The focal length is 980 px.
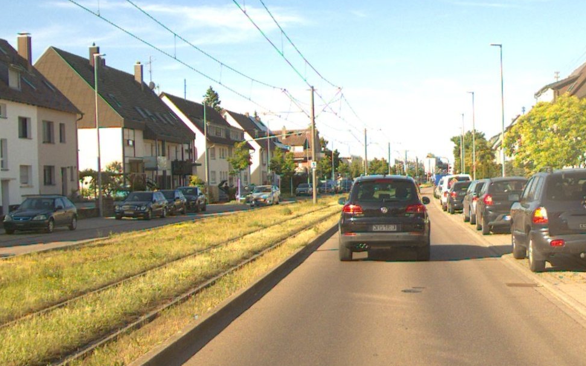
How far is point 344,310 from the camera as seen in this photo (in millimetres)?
12295

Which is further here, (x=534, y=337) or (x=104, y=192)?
(x=104, y=192)

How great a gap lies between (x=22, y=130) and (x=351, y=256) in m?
47.4

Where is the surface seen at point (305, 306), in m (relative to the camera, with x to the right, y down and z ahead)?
(0.16, 1.51, 12.60)

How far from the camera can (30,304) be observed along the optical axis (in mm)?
13115

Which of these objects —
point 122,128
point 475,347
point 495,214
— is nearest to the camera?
point 475,347

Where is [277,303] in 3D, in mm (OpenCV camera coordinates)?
(-191, 1508, 12914)

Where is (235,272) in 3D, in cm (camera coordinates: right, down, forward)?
(-91, 139, 1610)

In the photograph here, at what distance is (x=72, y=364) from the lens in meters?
8.01

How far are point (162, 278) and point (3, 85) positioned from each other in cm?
4773

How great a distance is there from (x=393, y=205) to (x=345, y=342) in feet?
29.2

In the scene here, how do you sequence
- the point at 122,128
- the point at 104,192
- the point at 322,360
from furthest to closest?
the point at 122,128 > the point at 104,192 > the point at 322,360

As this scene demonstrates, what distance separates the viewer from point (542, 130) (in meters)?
46.6

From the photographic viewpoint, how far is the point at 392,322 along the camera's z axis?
36.1ft

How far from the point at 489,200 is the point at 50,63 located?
6194cm

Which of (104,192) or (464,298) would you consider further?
(104,192)

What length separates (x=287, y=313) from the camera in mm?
11888

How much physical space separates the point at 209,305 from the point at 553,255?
692 cm

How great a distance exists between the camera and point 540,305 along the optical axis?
12367mm

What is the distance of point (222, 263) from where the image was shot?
18.5m

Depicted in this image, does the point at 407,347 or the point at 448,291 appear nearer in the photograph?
the point at 407,347

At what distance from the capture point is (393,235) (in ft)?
60.5

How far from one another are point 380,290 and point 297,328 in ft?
12.9
